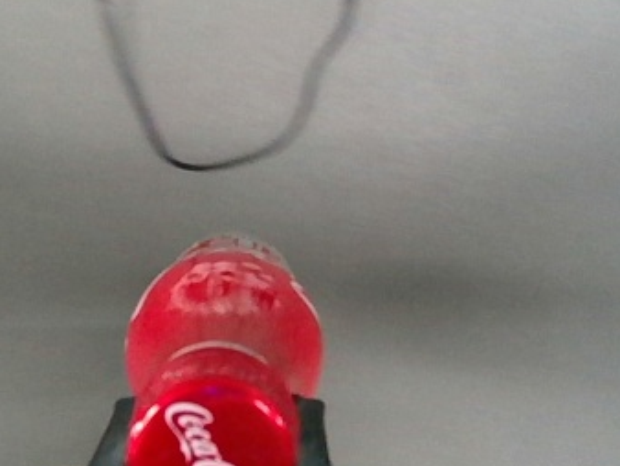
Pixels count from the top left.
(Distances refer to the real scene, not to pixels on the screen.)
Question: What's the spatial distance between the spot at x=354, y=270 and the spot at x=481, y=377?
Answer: 9.0 centimeters

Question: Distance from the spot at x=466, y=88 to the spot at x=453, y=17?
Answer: 4.2 centimeters

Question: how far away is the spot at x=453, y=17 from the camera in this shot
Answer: 40.4 centimeters

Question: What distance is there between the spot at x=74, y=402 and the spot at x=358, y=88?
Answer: 23.3 centimeters

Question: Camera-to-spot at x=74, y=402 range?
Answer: 37.8 centimeters

